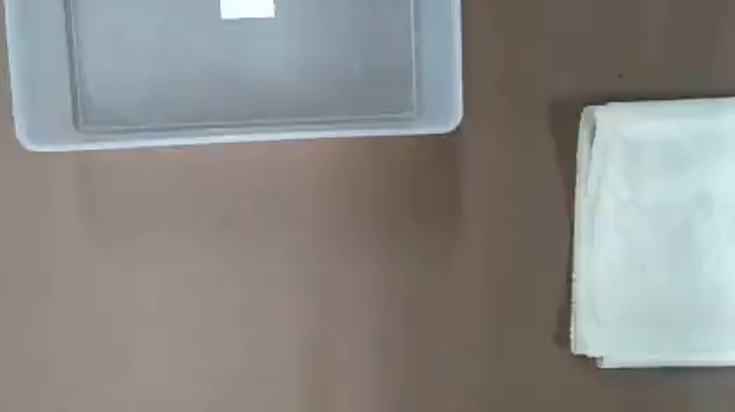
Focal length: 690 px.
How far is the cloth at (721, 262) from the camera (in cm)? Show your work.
Physical size ≈ 23.7 cm
Opposite edges: (721, 99), (721, 363)
Size in the image = 363 − 99 = 264 px
Distance = focal length × physical size ÷ size in the image = 690 × 23.7 ÷ 264 = 61.9 cm
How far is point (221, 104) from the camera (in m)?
0.592
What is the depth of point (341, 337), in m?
0.616
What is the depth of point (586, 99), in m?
0.600
